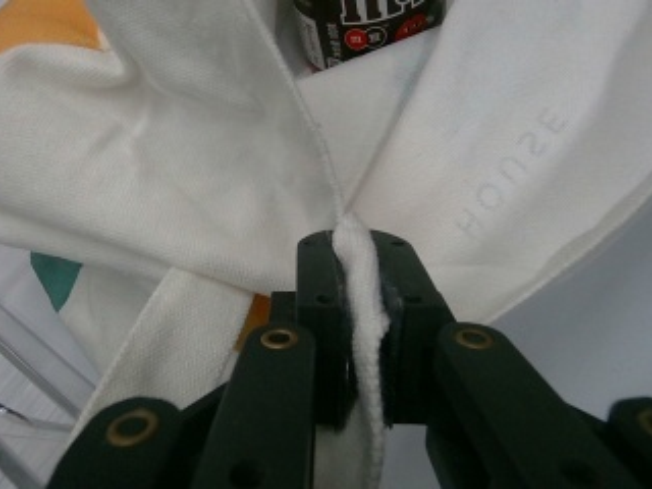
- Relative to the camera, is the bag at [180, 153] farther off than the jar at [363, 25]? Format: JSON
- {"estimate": false}
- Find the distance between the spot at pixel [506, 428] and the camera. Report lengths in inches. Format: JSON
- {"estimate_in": 2.1}
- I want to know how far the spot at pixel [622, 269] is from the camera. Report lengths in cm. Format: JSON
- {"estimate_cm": 14.5}
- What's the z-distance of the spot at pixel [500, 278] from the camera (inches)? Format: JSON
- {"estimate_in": 4.5}
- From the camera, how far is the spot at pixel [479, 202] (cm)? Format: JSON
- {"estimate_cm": 12.1}
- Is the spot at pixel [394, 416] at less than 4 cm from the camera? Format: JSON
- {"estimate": false}
